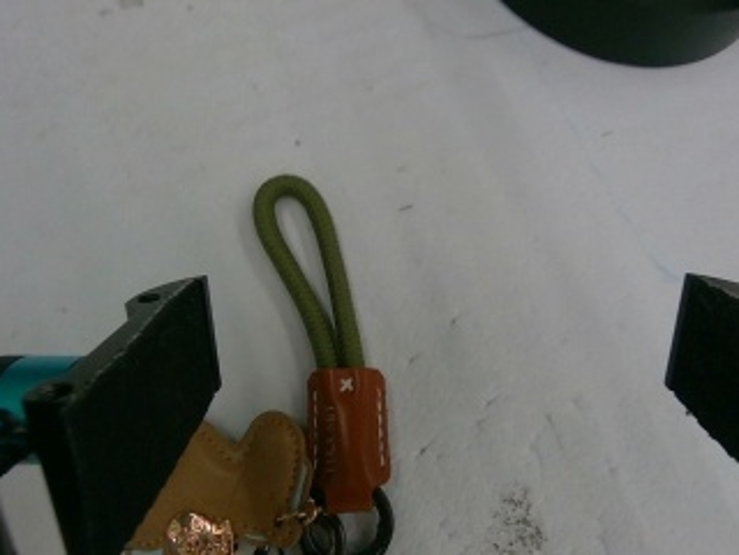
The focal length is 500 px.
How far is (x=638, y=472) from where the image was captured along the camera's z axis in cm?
15.6

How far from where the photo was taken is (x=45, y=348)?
0.493 feet

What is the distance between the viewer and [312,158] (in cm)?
17.5

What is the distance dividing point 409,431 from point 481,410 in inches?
0.94

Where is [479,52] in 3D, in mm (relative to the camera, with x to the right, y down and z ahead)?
(43, -89, 196)

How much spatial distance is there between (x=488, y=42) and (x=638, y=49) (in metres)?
0.060

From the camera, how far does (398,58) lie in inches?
7.51

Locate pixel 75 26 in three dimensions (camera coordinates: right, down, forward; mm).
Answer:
(-104, -89, 180)

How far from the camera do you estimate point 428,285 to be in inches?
6.59

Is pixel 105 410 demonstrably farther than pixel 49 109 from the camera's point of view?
No

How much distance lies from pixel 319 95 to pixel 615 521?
6.80 inches

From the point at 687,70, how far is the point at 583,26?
55mm

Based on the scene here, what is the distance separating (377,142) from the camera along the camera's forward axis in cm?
18.0

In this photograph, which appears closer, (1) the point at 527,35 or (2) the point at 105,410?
(2) the point at 105,410

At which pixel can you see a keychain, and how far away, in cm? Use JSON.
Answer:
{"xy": [331, 417], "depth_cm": 14.3}

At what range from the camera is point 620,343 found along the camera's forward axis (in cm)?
16.9

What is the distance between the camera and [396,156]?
0.587 ft
